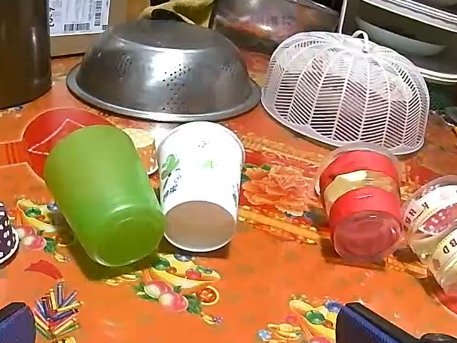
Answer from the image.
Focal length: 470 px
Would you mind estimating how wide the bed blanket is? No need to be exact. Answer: Not visible.
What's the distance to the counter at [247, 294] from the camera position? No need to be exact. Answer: About 31 centimetres.
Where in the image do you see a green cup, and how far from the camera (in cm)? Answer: [101, 194], 29 centimetres
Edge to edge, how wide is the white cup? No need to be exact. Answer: About 6 centimetres.
